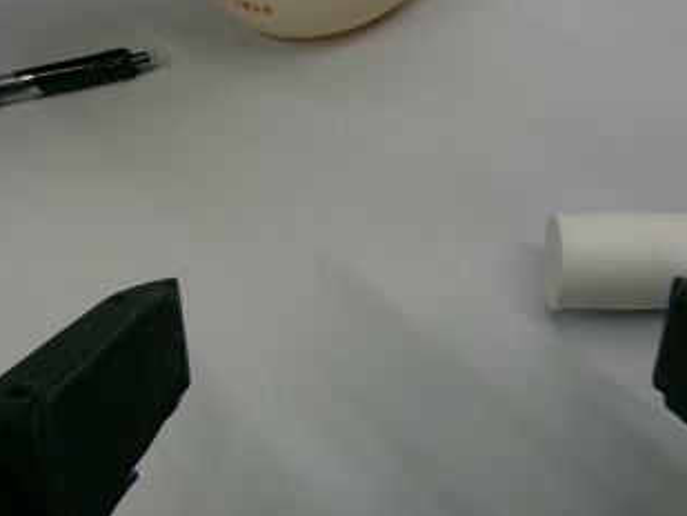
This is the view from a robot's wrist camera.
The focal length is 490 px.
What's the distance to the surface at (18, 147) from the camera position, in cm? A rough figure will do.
It's roughly 21 cm from the lens.
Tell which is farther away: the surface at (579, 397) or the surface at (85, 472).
The surface at (579, 397) is the farther one.
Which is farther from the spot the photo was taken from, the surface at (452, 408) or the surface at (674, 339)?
That's the surface at (452, 408).
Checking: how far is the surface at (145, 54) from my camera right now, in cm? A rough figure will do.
Around 22 cm.
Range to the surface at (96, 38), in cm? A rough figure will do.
24 cm.
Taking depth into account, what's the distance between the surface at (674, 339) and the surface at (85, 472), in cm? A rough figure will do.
~9 cm
